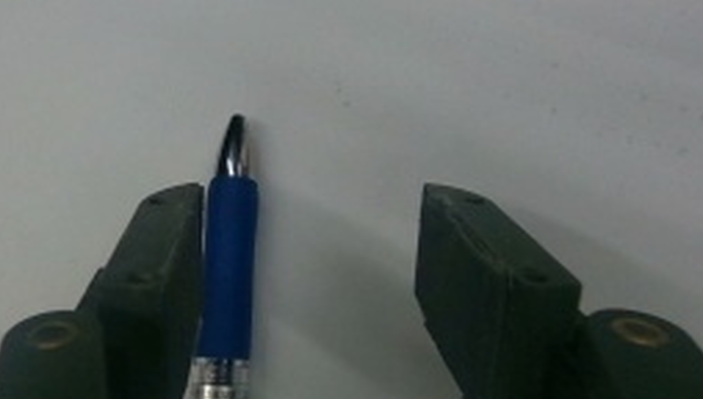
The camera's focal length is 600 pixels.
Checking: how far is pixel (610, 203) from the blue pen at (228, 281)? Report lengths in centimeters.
8.2

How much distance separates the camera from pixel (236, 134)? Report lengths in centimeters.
14.1

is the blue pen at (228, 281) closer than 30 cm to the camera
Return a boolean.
True

